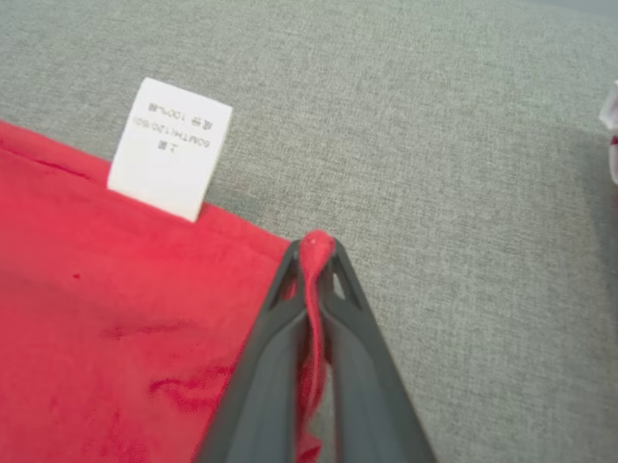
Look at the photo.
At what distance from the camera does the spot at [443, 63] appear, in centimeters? 18.5 cm
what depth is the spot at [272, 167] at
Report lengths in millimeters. 152 mm
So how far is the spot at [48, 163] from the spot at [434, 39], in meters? 0.184 m
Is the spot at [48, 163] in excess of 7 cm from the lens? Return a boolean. true
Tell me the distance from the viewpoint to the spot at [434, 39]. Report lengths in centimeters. 19.5 cm
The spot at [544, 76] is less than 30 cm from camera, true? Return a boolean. true
